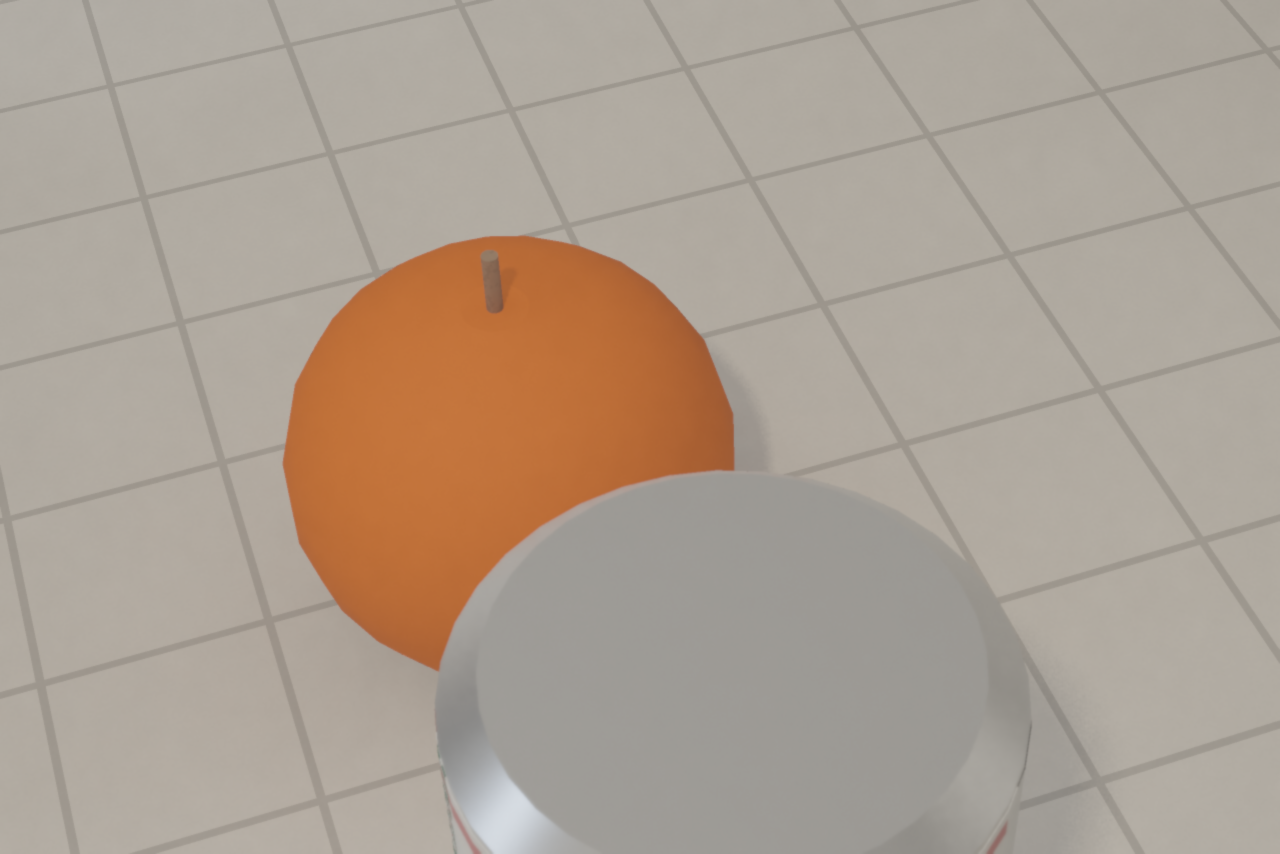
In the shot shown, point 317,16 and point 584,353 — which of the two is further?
point 317,16

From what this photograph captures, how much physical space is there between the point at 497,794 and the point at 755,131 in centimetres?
28.3

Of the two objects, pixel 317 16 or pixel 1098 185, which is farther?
pixel 317 16

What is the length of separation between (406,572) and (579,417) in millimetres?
34

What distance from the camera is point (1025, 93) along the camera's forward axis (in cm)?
47.0

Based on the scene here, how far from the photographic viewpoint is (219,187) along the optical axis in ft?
1.504

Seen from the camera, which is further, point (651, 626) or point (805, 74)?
point (805, 74)

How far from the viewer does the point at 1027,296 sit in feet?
1.410

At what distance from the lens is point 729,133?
465mm

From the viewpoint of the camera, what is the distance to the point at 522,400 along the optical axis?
1.083 feet

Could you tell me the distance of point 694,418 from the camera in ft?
1.126

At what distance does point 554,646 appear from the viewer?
207 millimetres

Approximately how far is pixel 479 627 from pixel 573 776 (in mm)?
19

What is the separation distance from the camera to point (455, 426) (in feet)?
1.081

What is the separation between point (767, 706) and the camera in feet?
0.663

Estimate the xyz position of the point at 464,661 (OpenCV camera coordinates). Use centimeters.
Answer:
(-1.6, 2.1, 20.8)

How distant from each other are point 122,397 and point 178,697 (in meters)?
0.070

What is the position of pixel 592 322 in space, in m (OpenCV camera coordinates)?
(-0.007, -0.015, 0.339)

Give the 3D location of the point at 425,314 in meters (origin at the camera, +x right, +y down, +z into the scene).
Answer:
(-0.031, -0.016, 0.340)

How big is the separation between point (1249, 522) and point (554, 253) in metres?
0.128

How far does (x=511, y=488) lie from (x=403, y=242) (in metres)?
0.128

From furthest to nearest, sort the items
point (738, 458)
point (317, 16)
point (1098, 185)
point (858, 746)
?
point (317, 16), point (1098, 185), point (738, 458), point (858, 746)

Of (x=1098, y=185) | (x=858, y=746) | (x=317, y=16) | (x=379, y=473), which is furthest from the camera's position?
(x=317, y=16)
